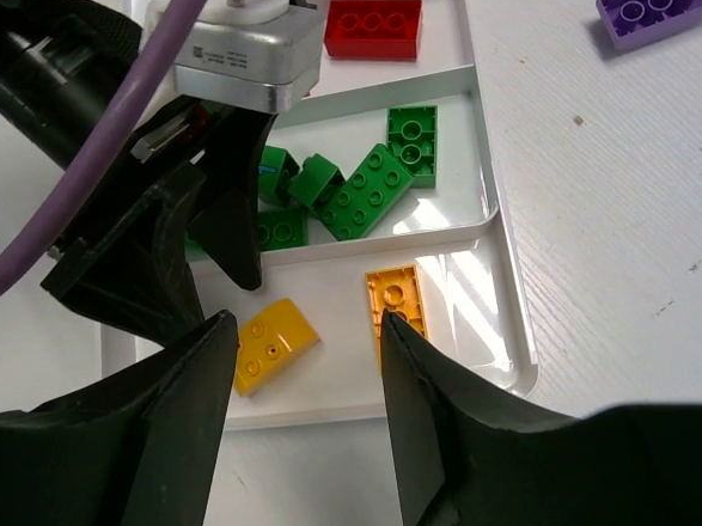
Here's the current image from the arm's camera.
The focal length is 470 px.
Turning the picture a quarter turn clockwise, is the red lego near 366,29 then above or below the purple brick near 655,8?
above
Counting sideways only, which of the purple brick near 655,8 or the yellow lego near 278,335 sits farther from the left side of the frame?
the purple brick
